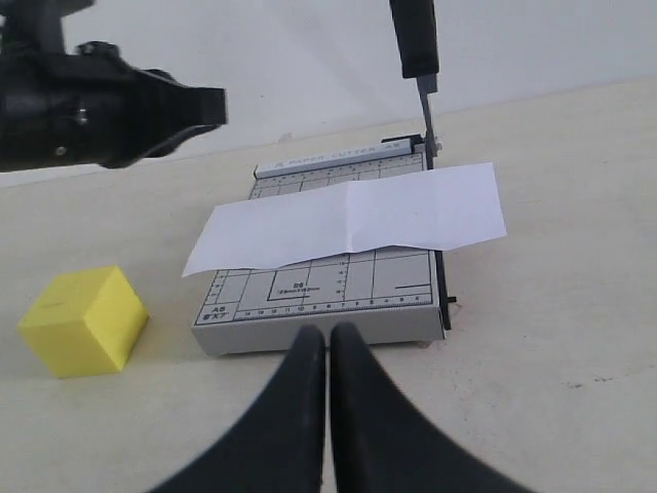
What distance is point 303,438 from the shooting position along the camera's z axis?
7.1 centimetres

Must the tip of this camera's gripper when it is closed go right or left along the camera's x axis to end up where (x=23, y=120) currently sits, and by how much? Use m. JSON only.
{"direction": "left", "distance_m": 0.140}

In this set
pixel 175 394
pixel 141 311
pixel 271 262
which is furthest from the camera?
pixel 141 311

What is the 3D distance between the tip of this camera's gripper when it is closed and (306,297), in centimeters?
23.8

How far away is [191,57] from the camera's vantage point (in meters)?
0.622

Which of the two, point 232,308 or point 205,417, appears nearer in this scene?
point 205,417

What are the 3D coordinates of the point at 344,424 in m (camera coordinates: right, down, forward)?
(0.003, 0.032, 0.080)

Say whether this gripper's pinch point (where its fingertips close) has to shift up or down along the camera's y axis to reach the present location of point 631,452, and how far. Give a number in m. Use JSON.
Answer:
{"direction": "down", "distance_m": 0.083}

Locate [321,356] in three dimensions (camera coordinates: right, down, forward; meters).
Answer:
(-0.001, 0.026, 0.099)

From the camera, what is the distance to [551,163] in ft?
1.559

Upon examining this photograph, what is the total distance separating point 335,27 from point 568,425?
0.462m

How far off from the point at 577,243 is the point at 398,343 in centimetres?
15.7

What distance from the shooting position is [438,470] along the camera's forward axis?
6.2 cm

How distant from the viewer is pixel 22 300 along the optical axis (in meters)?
0.527

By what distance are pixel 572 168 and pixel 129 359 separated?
1.361 feet

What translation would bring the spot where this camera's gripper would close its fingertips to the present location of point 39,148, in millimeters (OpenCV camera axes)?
(-138, -69, 126)

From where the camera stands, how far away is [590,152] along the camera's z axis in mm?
473

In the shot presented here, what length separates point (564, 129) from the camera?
516 mm

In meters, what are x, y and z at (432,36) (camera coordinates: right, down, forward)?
(0.056, -0.099, 0.269)

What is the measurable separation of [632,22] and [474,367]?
1.398ft

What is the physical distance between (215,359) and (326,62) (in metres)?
0.375

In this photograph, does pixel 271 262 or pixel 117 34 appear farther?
pixel 117 34

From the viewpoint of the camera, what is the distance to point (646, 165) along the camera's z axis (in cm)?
43.6

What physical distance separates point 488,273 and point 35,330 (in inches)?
13.40

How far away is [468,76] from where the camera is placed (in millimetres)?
587

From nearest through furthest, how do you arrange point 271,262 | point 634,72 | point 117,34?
point 271,262, point 634,72, point 117,34

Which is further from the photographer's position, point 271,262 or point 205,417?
point 271,262
